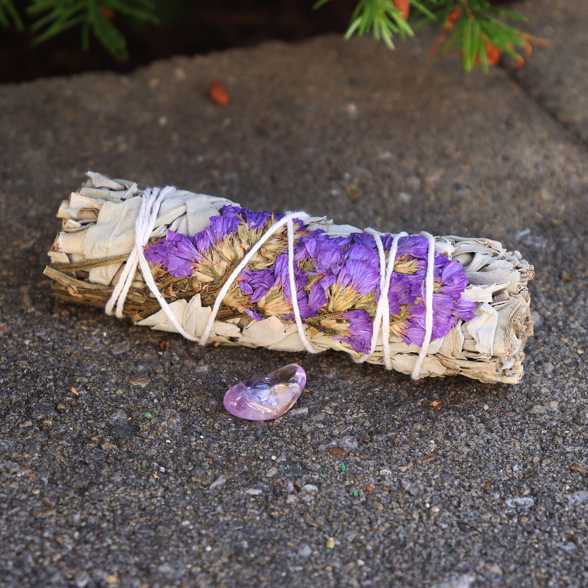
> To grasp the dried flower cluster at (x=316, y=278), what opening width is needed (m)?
0.023 m
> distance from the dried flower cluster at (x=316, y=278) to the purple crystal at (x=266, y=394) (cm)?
2.9 cm
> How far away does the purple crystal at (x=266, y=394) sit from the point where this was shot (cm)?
21.7 cm
